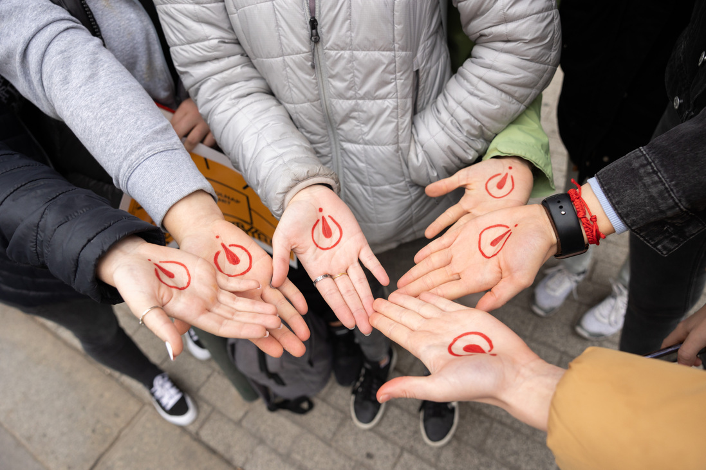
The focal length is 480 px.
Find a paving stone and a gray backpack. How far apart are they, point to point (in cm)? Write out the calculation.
Paving stone: pixel (365, 447), depth ≈ 132.7 cm
Gray backpack: pixel (287, 369), depth ≈ 132.5 cm
Gap across the image ≈ 30.7 cm
Depth gap = 132.7 - 132.5 = 0.2 cm
Distance = √(gap across the image² + depth gap²) = √(30.7² + 0.2²) = 30.7 cm
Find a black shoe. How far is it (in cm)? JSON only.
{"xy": [369, 391], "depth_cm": 138.8}
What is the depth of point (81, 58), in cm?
84.4
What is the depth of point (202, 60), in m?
0.913
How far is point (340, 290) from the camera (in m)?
0.919
